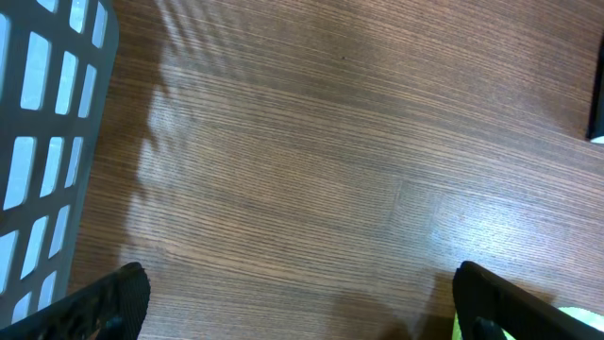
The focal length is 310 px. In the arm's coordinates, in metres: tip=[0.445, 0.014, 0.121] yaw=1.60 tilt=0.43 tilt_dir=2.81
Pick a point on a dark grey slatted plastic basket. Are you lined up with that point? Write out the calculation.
Dark grey slatted plastic basket: at (59, 37)
Going straight down, the gripper lands at: (272, 206)
Offset right in the image ~ -0.098 m
Offset up in the image ~ 0.089 m
Image right, in the arm's axes = (cos(yaw), sin(yaw)) = (cos(1.60), sin(1.60)) = (-0.029, 1.000)
Image up, in the arm's axes = (-sin(yaw), cos(yaw)) = (-1.000, -0.029)
Move = offset right * image right + offset up * image up = -0.098 * (-0.029, 1.000) + 0.089 * (-1.000, -0.029) = (-0.086, -0.101) m
Goal = tip + move = (0.445, 0.014) + (-0.086, -0.101) = (0.359, -0.087) m
Length of the move = sqrt((-0.086)**2 + (-0.101)**2) = 0.133 m
Lined up (within 0.02 m)? 0.133 >= 0.02, so no
